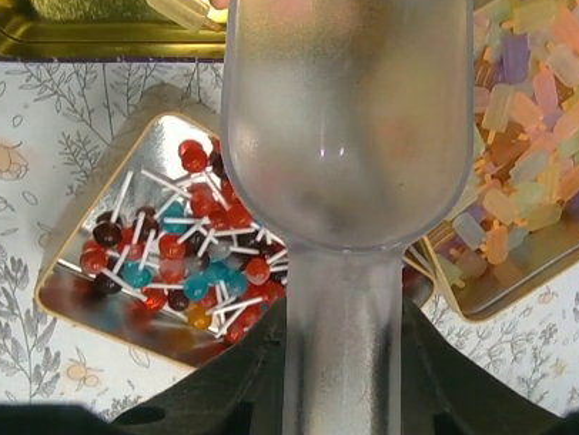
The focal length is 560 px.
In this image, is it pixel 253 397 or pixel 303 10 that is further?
pixel 303 10

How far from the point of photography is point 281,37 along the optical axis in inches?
4.05

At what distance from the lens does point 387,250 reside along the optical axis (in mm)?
108

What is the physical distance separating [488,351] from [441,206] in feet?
1.225

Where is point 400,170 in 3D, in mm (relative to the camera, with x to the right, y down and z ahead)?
(21, -9, 103)

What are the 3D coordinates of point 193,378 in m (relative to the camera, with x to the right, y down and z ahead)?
(-0.015, 0.026, 0.092)

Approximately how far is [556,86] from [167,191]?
237 millimetres

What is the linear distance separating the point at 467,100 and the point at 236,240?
0.220 m

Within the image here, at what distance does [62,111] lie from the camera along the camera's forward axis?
283mm

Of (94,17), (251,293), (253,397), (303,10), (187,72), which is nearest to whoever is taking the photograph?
(253,397)

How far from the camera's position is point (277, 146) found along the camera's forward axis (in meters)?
0.103

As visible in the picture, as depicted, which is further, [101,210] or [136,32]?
[101,210]

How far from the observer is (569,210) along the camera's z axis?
37.3cm

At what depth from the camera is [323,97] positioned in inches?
3.99

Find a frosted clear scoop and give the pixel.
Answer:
(342, 73)

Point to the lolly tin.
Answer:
(79,301)

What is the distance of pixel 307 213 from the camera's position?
10.4 cm

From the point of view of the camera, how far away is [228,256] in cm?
32.0

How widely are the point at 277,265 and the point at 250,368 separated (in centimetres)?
23.1
